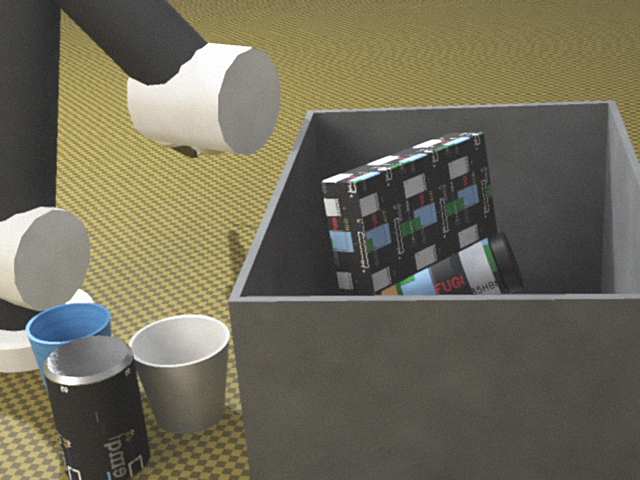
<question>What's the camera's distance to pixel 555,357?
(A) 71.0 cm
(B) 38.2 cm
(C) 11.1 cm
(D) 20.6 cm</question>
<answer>A</answer>
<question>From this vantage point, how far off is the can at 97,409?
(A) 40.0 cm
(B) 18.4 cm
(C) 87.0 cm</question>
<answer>C</answer>
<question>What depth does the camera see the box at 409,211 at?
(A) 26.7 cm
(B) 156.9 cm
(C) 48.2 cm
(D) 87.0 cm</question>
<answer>D</answer>
